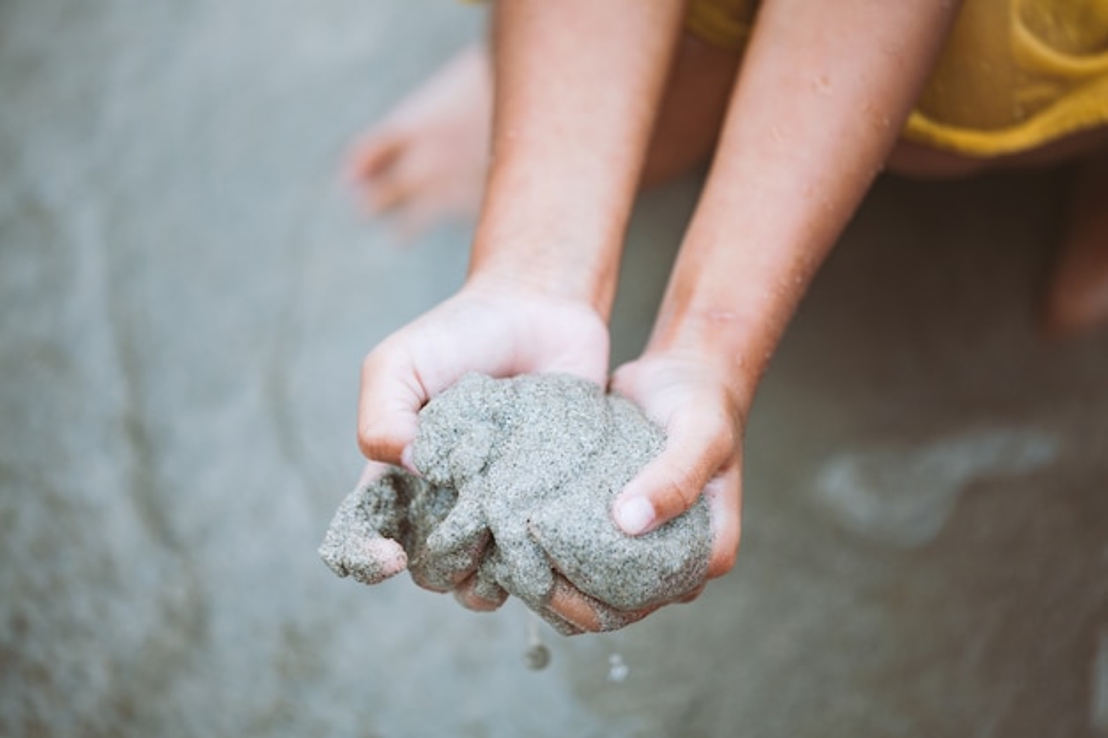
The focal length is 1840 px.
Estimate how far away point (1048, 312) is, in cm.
101.0
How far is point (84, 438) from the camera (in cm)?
97.7
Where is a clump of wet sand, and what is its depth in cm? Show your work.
Position in the image: (523, 501)
Endpoints: (353, 494), (707, 512)
Span in pixels = √((707 − 353)² + (512 − 494)²) = 354 px
Physical span ≈ 13.5 cm
Depth = focal length × physical span / span in pixels = 1840 × 13.5 / 354 = 70.2 cm
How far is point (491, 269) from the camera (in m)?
0.775
